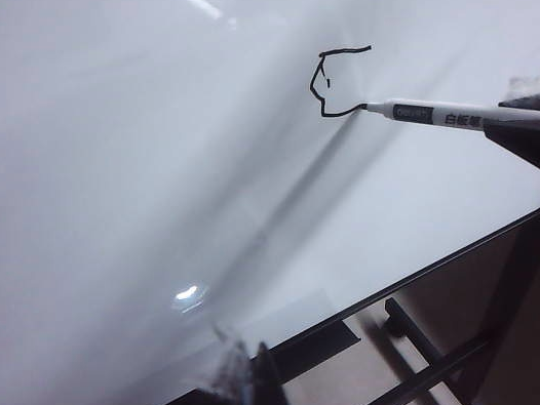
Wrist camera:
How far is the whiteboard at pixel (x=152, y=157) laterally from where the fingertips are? Measured sideways from the fingers, the position of the whiteboard at pixel (x=152, y=157) is 7.6 centimetres to the left.
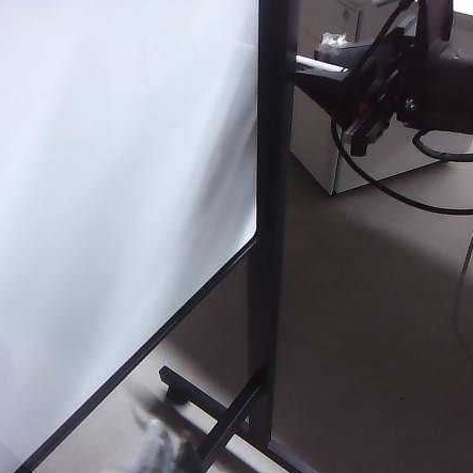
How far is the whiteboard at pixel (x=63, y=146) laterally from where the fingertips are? Measured sideways from the fingers, the position of the whiteboard at pixel (x=63, y=146) is 8.2 centimetres to the left.
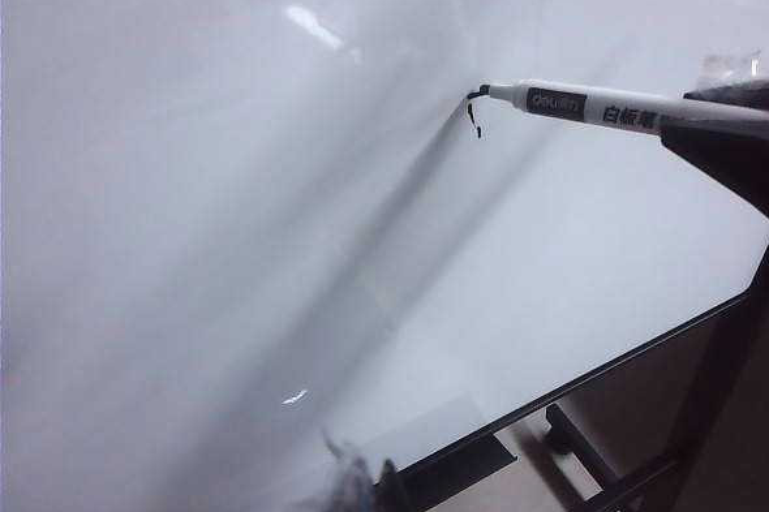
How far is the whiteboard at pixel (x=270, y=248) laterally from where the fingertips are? Measured sideways from the fingers, the position of the whiteboard at pixel (x=270, y=248) is 6.9 centimetres to the left.
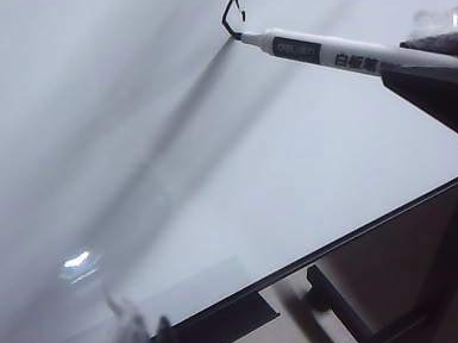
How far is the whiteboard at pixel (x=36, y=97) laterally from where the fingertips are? Measured sideways from the fingers, the position of the whiteboard at pixel (x=36, y=97) is 7.5 centimetres to the left.
